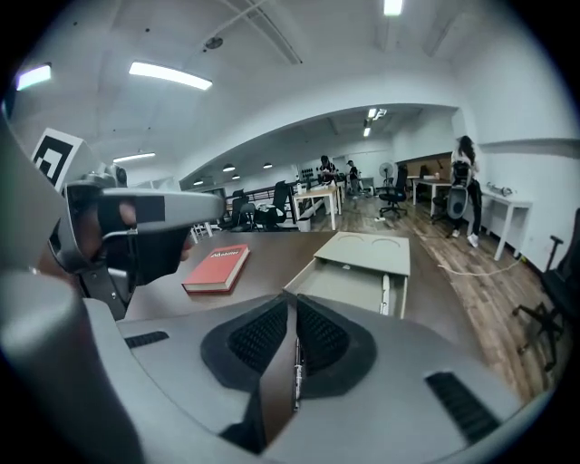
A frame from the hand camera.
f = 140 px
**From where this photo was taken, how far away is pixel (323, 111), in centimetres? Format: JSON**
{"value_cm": 180}

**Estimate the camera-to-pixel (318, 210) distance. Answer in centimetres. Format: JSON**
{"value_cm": 408}

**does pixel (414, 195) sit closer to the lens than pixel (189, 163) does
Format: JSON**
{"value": true}

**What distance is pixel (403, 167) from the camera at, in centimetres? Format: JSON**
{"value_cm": 223}

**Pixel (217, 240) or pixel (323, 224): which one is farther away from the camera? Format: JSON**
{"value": "pixel (323, 224)"}

